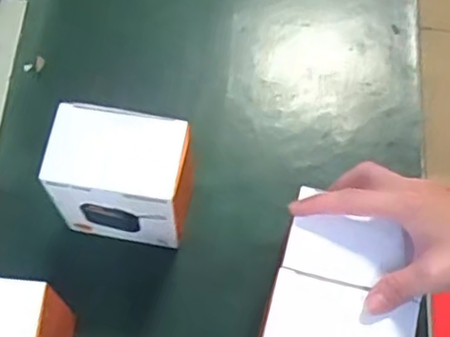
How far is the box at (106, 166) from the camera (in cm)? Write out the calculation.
Opposite edges: (41, 161), (192, 188)
Actual span ≈ 12.3 cm
Span in the image = √((192 − 41)² + (188 − 161)²) = 153 px
Focal length ≈ 630 px
Depth = focal length × actual span / span in the image = 630 × 12.3 / 153 = 50.6 cm
